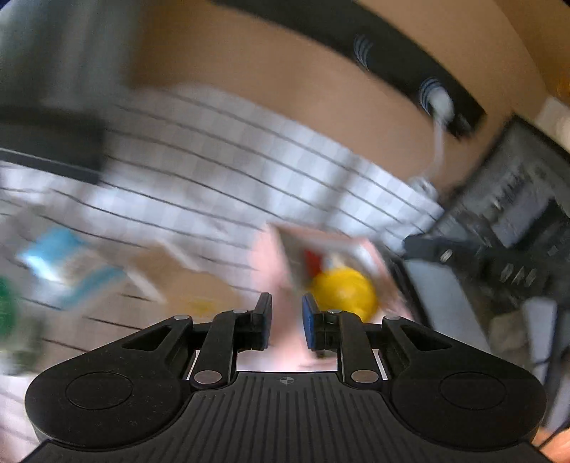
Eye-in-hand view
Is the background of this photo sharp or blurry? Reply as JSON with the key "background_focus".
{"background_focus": "blurry"}
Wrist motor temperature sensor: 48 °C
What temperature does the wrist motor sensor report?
The wrist motor sensor reports 48 °C.
Which of the yellow soft ball at (344, 294) and the spot at pixel (283, 133) is at the front, depth-wise?
Of the yellow soft ball at (344, 294) and the spot at pixel (283, 133), nearest the camera position is the yellow soft ball at (344, 294).
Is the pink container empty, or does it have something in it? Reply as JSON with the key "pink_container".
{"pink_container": "has something in it"}
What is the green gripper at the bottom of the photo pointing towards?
The gripper at the bottom is black, not green, and its fingers point towards the pink container with a yellow object in it.
